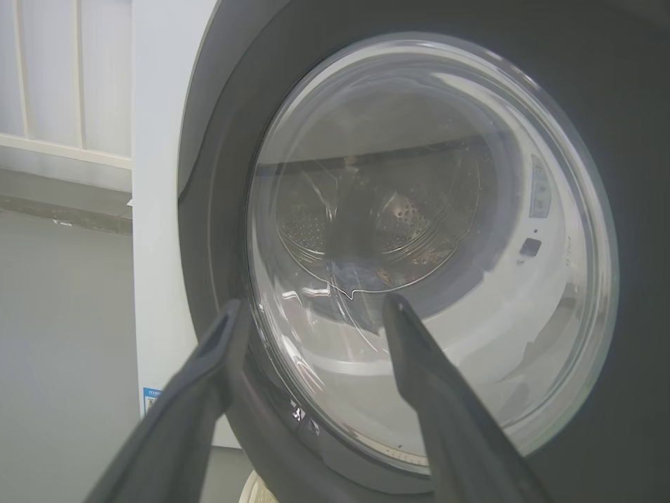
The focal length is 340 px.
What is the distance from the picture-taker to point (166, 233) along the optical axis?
0.38m

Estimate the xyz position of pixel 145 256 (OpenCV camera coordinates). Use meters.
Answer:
(-0.223, 0.006, 0.393)

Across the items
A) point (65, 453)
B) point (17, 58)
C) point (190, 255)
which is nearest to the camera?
point (190, 255)

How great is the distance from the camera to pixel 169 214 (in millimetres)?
374

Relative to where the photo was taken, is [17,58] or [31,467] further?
[17,58]

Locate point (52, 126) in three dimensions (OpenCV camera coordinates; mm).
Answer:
(-824, -366, 935)

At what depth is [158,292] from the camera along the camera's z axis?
16.27 inches

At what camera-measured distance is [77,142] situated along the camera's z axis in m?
0.96

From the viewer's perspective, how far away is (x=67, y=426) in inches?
20.32

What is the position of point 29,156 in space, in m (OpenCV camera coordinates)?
(-0.972, -0.303, 1.016)

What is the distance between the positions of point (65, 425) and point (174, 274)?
0.36m

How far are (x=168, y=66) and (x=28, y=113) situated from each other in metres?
0.97

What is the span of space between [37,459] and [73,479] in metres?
0.07

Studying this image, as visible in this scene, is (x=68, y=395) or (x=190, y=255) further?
(x=68, y=395)

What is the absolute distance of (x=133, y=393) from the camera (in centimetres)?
59.3

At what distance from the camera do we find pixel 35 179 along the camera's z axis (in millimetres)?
1055

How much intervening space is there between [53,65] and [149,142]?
863mm

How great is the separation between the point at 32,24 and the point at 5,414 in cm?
94.9

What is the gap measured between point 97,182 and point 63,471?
35.48 inches

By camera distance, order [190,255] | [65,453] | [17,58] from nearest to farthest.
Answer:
[190,255]
[65,453]
[17,58]

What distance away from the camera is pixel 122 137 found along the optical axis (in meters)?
0.95

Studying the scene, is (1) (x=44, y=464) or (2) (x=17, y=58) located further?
(2) (x=17, y=58)

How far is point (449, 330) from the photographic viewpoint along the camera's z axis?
0.47 m
